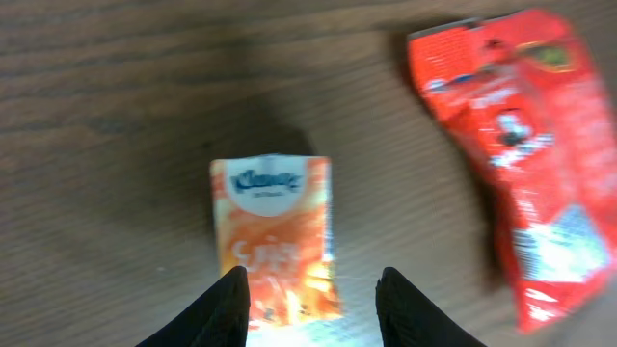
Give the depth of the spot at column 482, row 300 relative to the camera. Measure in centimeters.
17.9 centimeters
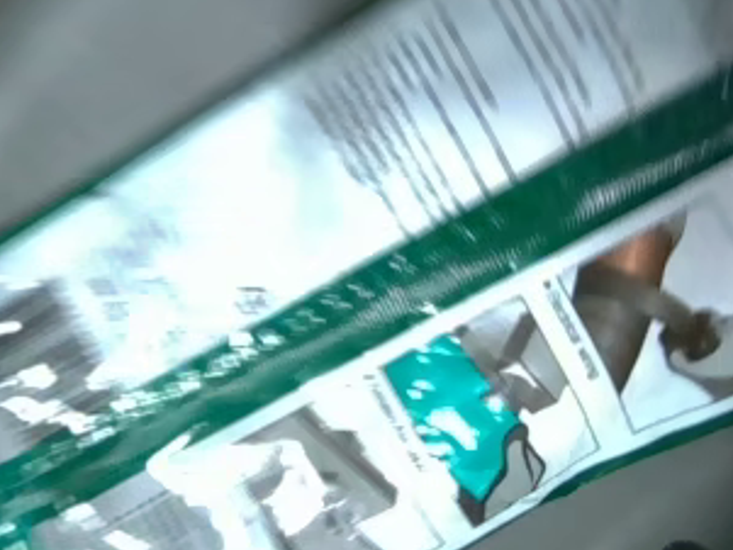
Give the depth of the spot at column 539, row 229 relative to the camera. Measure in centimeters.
19.5 centimeters
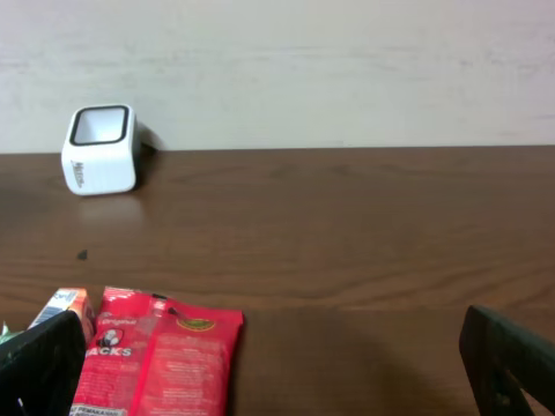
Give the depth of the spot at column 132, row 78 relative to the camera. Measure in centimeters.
55.6 centimeters
